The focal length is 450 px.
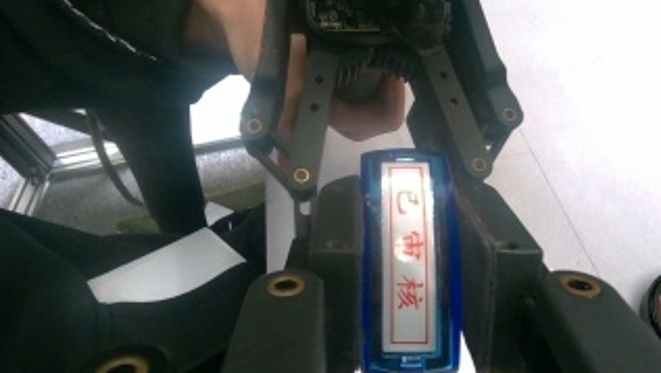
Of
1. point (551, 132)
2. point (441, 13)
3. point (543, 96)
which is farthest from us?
point (543, 96)

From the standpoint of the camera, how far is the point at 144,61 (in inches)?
10.87

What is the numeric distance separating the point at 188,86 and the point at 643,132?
1.056 ft

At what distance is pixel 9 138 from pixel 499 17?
4.668ft

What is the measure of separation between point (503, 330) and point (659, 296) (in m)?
0.217

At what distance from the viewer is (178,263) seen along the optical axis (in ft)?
1.183

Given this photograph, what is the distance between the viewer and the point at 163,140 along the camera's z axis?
0.458 metres

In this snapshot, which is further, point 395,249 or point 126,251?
point 126,251

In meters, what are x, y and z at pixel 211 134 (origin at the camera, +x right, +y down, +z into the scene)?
(-0.368, -0.163, 1.447)

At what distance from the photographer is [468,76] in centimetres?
16.8

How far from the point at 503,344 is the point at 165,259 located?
33.1 cm

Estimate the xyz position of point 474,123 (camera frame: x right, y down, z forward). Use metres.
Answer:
(0.051, -0.022, 0.156)

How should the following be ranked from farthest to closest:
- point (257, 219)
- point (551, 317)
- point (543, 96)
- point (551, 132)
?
point (257, 219) > point (543, 96) > point (551, 132) > point (551, 317)

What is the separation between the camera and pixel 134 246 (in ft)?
1.250

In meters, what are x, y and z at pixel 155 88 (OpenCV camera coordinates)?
(-0.109, -0.061, 0.291)

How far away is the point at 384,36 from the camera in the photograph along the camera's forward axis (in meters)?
0.166

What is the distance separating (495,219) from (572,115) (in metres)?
0.308

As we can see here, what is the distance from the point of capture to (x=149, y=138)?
0.452m

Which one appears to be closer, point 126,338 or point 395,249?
point 395,249

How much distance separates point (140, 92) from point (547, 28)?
0.354m

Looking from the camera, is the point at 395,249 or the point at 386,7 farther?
the point at 386,7

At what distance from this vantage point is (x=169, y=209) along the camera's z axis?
1.717 feet

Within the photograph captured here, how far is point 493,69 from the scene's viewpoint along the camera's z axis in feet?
0.520
